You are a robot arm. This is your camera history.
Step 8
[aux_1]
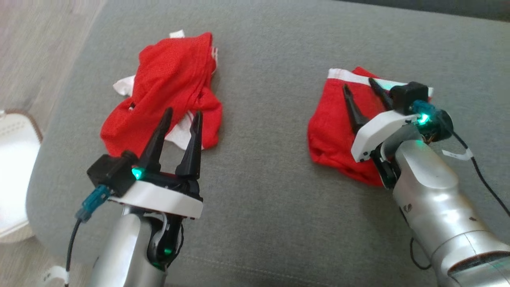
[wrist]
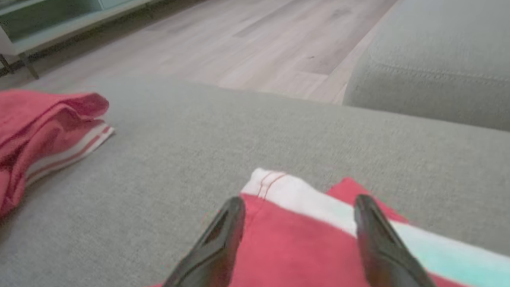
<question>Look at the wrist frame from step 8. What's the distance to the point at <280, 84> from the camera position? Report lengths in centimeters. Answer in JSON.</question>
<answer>{"result_cm": 118.6}</answer>
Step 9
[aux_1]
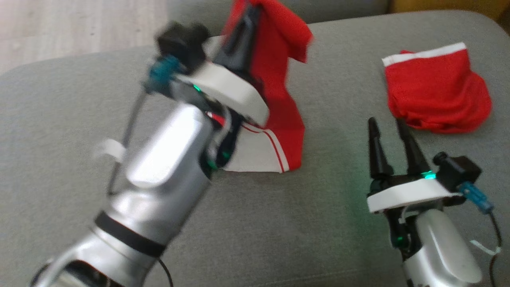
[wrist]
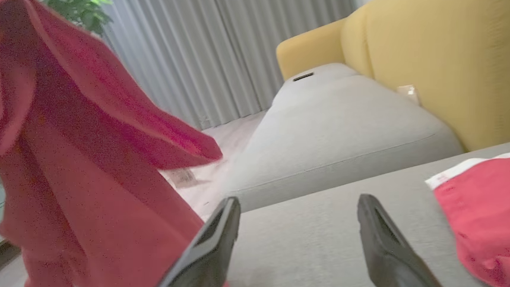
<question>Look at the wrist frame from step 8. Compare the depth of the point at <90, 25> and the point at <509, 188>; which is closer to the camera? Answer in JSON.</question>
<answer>{"result": "point at <509, 188>"}</answer>
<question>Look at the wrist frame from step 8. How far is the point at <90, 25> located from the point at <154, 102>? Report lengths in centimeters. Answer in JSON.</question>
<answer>{"result_cm": 216.5}</answer>
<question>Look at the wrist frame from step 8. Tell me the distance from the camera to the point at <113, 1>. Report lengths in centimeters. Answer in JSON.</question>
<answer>{"result_cm": 199.0}</answer>
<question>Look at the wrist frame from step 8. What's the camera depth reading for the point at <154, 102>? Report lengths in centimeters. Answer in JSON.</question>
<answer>{"result_cm": 36.3}</answer>
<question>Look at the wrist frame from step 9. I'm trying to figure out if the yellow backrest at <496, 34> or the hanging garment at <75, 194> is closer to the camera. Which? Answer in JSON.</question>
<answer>{"result": "hanging garment"}</answer>
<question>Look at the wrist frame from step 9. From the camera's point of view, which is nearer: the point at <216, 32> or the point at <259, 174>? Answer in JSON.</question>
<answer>{"result": "point at <259, 174>"}</answer>
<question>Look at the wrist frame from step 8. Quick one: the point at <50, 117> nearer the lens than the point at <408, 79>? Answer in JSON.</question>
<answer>{"result": true}</answer>
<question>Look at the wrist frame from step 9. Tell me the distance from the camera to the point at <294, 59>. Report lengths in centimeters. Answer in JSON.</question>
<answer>{"result_cm": 285.8}</answer>
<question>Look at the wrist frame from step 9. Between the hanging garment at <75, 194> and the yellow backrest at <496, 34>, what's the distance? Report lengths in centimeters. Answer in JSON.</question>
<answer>{"result_cm": 59.6}</answer>
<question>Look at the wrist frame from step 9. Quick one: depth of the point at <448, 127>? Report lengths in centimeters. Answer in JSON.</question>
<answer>{"result_cm": 59.0}</answer>
